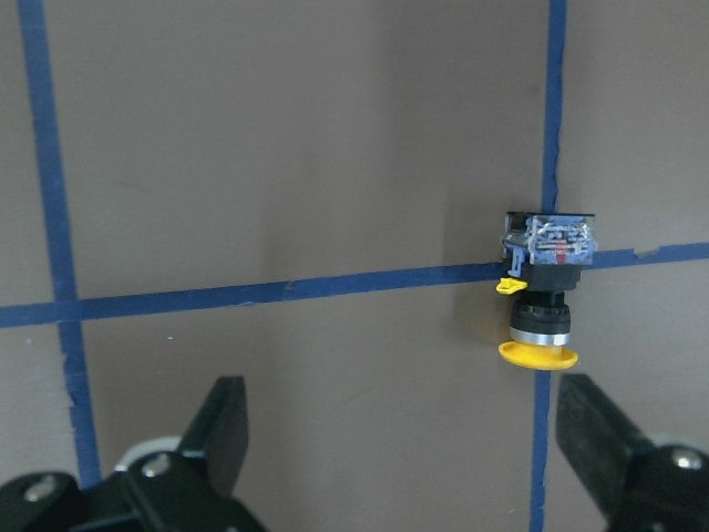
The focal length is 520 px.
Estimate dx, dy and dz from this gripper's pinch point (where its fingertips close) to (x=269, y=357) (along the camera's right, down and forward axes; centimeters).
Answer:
(-5.8, 0.8, 10.0)

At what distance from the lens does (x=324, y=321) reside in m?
0.262

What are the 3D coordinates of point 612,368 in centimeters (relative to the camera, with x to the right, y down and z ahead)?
(14.6, 6.1, 30.4)

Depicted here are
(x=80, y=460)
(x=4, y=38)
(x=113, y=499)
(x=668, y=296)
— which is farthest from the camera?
(x=668, y=296)

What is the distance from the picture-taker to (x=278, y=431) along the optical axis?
0.267 meters

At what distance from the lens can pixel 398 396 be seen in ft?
0.912

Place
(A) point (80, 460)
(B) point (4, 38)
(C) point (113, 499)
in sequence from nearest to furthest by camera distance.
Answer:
(C) point (113, 499), (B) point (4, 38), (A) point (80, 460)

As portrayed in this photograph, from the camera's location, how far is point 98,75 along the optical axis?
8.75 inches

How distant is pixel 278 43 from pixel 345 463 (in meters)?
0.214

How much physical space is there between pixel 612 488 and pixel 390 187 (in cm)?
17.5

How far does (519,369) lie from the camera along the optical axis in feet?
0.955

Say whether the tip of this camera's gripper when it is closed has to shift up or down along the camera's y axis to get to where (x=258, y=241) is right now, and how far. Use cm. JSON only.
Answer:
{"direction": "up", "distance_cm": 5.0}

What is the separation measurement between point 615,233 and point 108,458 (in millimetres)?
290

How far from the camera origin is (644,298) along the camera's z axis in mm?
300

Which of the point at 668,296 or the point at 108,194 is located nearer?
the point at 108,194

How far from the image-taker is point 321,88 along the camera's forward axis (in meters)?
0.242

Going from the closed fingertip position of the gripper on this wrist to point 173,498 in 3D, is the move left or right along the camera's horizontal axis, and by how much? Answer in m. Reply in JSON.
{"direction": "left", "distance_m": 0.044}

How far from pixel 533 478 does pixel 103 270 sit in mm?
260

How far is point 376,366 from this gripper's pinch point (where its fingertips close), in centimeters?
11.4

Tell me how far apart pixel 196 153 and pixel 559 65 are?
18.6 cm

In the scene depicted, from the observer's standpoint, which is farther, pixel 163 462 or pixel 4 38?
pixel 4 38

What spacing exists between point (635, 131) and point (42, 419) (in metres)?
0.334

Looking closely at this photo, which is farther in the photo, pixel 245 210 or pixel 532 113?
pixel 532 113

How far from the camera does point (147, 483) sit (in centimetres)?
9.5

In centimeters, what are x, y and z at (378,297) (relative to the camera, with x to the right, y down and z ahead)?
(0.8, 1.7, 26.6)

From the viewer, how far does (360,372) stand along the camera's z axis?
0.271 m

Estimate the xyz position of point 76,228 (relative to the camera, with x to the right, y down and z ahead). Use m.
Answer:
(-0.128, -0.016, 0.231)
